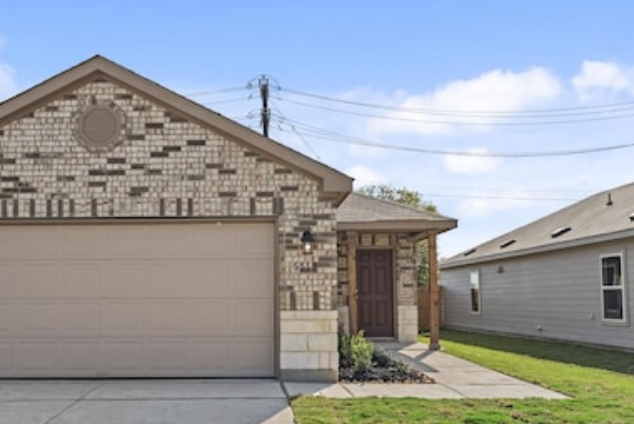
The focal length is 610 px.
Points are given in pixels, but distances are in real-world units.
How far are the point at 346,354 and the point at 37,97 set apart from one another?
6.37 m

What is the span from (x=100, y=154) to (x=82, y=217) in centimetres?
102

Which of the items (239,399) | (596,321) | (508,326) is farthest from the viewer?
(508,326)

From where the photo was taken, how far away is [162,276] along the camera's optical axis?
9148 millimetres

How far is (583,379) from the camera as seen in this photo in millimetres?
9754

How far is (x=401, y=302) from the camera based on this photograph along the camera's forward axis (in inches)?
610

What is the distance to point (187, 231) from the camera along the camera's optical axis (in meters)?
9.28

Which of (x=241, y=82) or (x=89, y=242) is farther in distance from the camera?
(x=241, y=82)

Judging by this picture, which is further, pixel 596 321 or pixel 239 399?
pixel 596 321

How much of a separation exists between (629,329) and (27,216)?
505 inches

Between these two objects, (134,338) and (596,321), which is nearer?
(134,338)

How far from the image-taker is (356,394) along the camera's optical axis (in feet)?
26.3

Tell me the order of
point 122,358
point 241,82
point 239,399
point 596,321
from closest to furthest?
point 239,399, point 122,358, point 596,321, point 241,82

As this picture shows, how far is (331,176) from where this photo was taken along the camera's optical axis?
940cm

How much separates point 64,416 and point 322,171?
199 inches

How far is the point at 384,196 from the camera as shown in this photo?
3458 centimetres

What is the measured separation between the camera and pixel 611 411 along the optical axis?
716 cm

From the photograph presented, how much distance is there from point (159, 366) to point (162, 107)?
3979mm

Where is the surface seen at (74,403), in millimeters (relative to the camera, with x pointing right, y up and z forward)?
(-2992, -2354, 7106)

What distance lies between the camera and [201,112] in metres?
9.28

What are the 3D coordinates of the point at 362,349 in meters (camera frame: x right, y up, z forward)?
(0.74, -2.27, 10.08)

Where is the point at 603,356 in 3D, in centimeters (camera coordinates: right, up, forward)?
(596, -306, 1349)

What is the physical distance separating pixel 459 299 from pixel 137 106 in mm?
17286
